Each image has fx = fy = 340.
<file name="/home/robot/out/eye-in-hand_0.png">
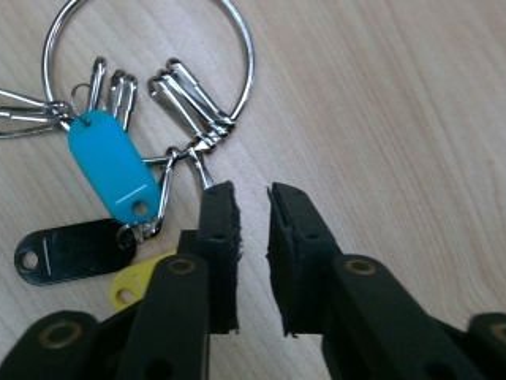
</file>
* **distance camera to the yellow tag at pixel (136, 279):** 5.1 in
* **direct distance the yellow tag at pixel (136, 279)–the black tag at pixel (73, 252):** 1.1 in
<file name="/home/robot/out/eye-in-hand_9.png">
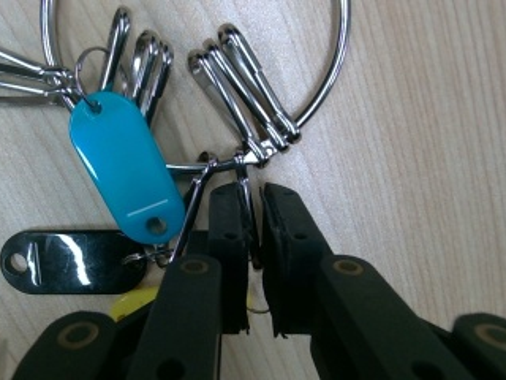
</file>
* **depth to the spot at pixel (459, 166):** 4.7 in
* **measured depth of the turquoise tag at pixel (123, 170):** 3.7 in
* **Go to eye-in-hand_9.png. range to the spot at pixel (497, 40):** 4.4 in
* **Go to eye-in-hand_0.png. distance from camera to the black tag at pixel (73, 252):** 5.1 in
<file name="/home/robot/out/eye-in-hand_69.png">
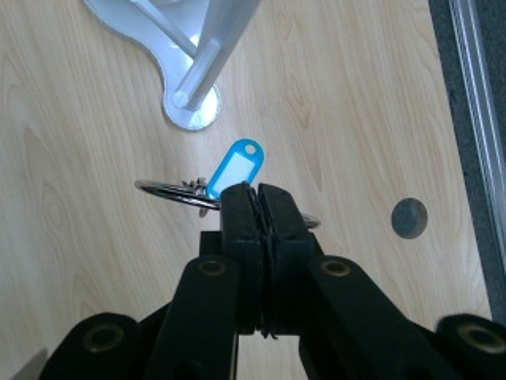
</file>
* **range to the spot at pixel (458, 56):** 47.4 in
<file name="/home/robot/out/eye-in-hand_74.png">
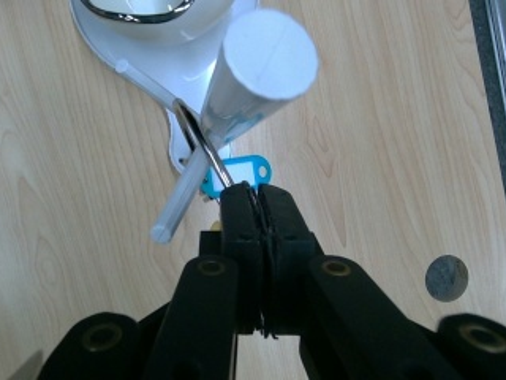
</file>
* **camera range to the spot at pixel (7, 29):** 11.0 in
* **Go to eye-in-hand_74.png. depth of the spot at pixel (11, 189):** 11.2 in
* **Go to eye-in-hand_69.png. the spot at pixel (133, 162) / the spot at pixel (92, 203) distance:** 2.3 in
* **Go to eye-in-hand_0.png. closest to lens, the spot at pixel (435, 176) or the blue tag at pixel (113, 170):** the blue tag at pixel (113, 170)
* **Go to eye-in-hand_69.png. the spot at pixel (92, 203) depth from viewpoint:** 13.0 in
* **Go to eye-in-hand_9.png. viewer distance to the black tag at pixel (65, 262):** 4.1 in
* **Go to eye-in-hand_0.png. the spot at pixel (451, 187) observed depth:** 6.7 in
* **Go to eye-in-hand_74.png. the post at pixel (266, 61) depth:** 2.7 in
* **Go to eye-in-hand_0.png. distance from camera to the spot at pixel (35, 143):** 5.2 in
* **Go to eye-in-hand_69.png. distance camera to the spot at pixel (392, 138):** 16.6 in
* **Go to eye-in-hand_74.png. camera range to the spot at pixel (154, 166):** 12.3 in
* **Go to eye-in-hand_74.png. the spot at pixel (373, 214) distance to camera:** 14.2 in
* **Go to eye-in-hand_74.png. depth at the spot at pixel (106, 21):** 9.6 in
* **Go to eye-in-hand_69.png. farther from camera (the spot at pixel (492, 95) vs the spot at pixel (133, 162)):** the spot at pixel (492, 95)
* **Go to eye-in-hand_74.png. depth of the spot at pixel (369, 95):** 14.0 in
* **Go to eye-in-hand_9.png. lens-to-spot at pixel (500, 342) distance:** 2.2 in
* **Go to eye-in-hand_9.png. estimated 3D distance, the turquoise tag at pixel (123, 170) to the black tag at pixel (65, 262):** 1.5 in
